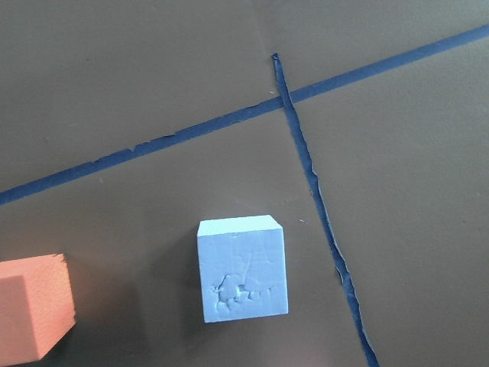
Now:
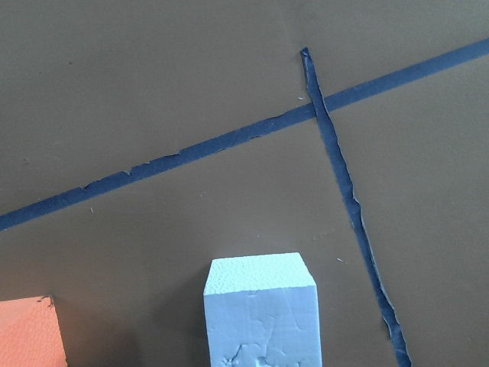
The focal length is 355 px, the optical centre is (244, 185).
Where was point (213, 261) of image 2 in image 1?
[201, 221]
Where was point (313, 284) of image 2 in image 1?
[280, 228]
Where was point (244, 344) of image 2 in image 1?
[227, 275]
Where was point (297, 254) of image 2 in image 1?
[268, 215]
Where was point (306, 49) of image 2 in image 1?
[276, 54]
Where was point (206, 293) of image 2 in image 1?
[199, 235]
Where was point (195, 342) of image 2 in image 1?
[185, 290]
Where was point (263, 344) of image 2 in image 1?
[243, 274]
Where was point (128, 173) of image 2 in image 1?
[132, 150]
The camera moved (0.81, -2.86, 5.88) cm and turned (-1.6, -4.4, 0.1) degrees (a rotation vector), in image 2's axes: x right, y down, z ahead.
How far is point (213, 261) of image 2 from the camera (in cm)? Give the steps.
Same point in image 1: (201, 221)
Lens distortion: small
Corrected for the turn = (201, 221) rotated by (1.6, 4.4, -0.1) degrees = (229, 211)
Disparity in y = 211 - 261 = -50 px
Pixels from centre = 211 - 185 = 26 px
Depth = (focal length × move down - pixels from centre × move ahead) / disparity = (355 × (-2.86) - 26 × 5.88) / (-50) = (-1015.3 - 152.88) / (-50) = -1168.18 / (-50) = 23.4 cm
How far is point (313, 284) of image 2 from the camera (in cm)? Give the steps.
Same point in image 1: (280, 228)
Lens distortion: small
Corrected for the turn = (280, 228) rotated by (1.6, 4.4, -0.1) degrees = (308, 218)
Disparity in y = 218 - 284 = -66 px
Pixels from centre = 218 - 185 = 33 px
Depth = (focal length × move down - pixels from centre × move ahead) / disparity = (355 × (-2.86) - 33 × 5.88) / (-66) = (-1015.3 - 194.04) / (-66) = -1209.34 / (-66) = 18.3 cm
